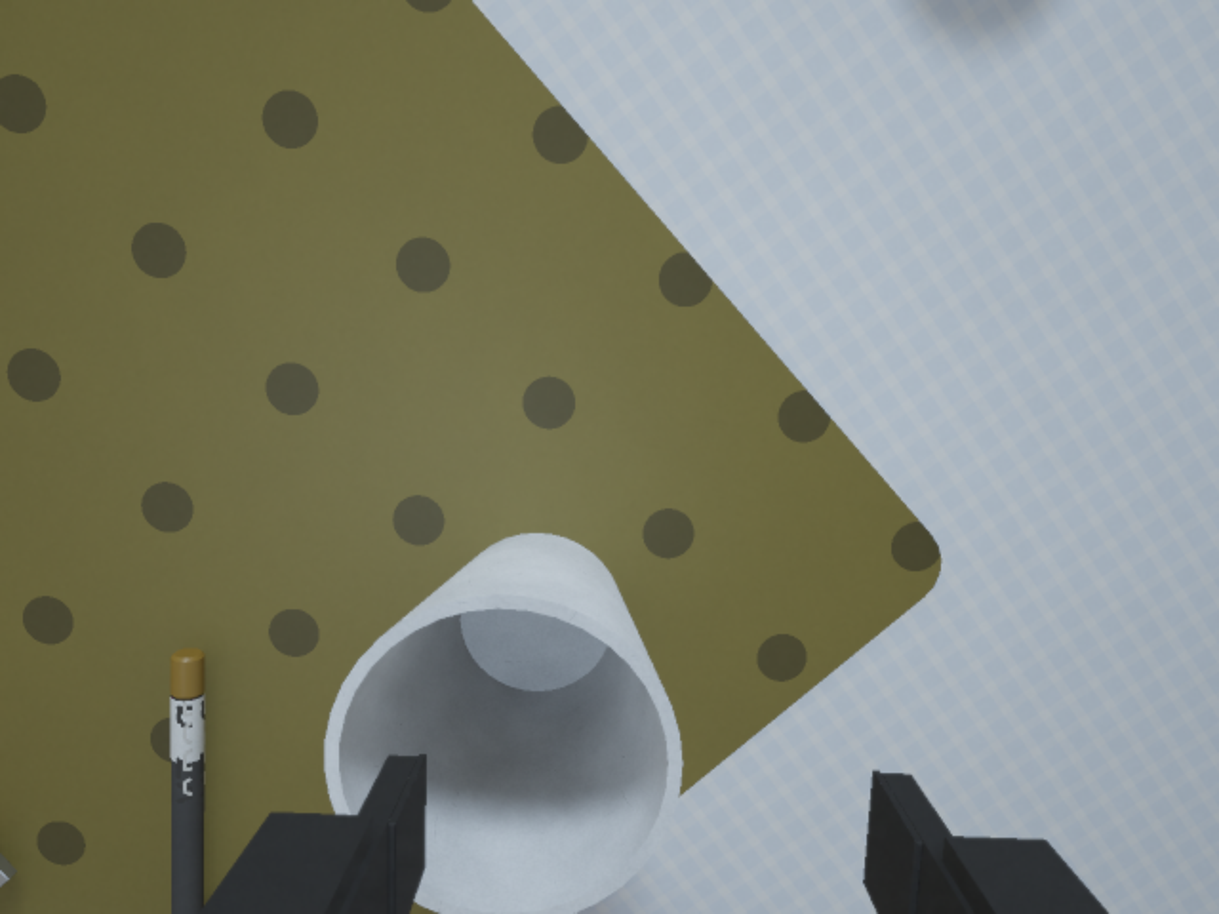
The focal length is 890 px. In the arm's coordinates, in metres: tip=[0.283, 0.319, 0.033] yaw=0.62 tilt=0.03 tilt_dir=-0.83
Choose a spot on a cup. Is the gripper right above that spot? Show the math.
Cup: pixel (517, 732)
Spot straight below the gripper: (636, 676)
Error right in the picture ≈ -0.032 m
Error up in the picture ≈ -0.029 m
Picture right, in the arm's axes = (cos(yaw), sin(yaw)) = (cos(0.62), sin(0.62)) = (0.814, 0.581)
Picture up, in the arm's axes = (-sin(yaw), cos(yaw)) = (-0.581, 0.814)
Move = error right · picture right + error up · picture up = -0.032 · (0.814, 0.581) + (-0.029) · (-0.581, 0.814) = (-0.009, -0.042) m
Target = tip + move = (0.283, 0.319) + (-0.009, -0.042) = (0.274, 0.277) m
Distance to move = √((-0.009)² + (-0.042)²) = 0.043 m
Lined up (within 0.02 m)? 0.043 ≥ 0.02, so no
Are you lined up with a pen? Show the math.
Pen: pixel (187, 779)
Spot straight below the gripper: (636, 676)
Error right in the picture ≈ -0.135 m
Error up in the picture ≈ -0.057 m
Picture right, in the arm's axes = (cos(yaw), sin(yaw)) = (cos(0.62), sin(0.62)) = (0.814, 0.581)
Picture up, in the arm's axes = (-sin(yaw), cos(yaw)) = (-0.581, 0.814)
Move = error right · picture right + error up · picture up = -0.135 · (0.814, 0.581) + (-0.057) · (-0.581, 0.814) = (-0.077, -0.125) m
Target = tip + move = (0.283, 0.319) + (-0.077, -0.125) = (0.206, 0.194) m
Distance to move = √((-0.077)² + (-0.125)²) = 0.147 m
Lined up (within 0.02 m)? 0.147 ≥ 0.02, so no
